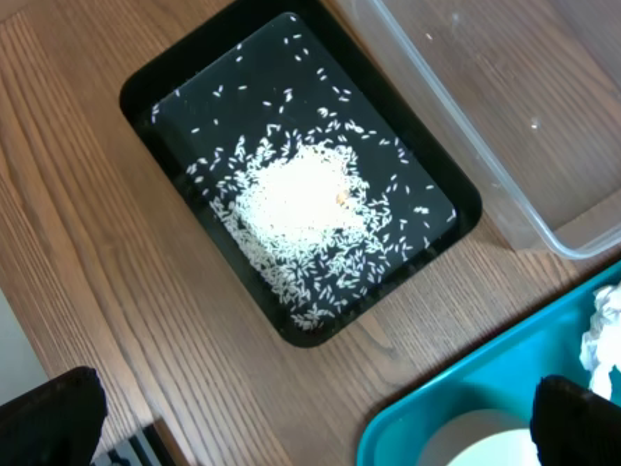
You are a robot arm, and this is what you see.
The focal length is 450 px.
(1) Estimate how far pixel [602, 99] lies from pixel [455, 219] in the physical scene.
Solution: approx. 168 mm
(2) Looking at this photo, what's the depth of pixel [7, 133]?
Solution: approx. 431 mm
(3) Give me the range from the camera to pixel [455, 219].
Solution: approx. 380 mm
(4) From pixel [584, 306], how far is pixel [586, 243]?
Solution: approx. 103 mm
(5) Determine whether pixel [602, 99] or pixel [80, 401] is closer to the camera.
Solution: pixel [80, 401]
(6) How far does pixel [584, 306] lie from the point of view of this shot?
Solution: approx. 361 mm
